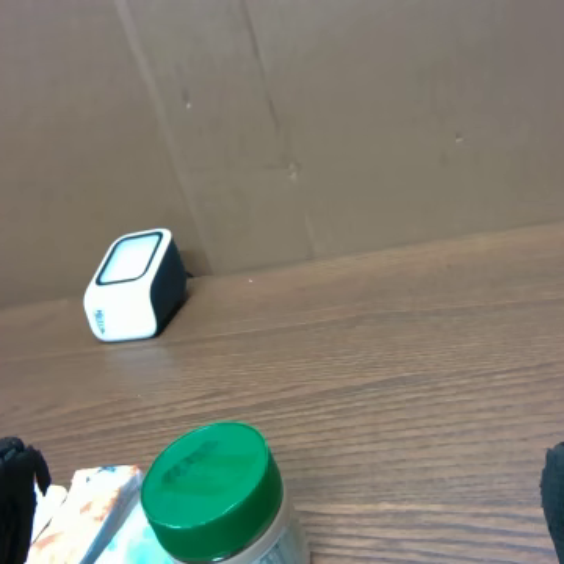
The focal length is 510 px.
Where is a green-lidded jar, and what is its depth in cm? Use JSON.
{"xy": [216, 503], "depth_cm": 22.7}
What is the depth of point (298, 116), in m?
0.586
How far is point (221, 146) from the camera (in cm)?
62.3
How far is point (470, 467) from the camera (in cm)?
31.2
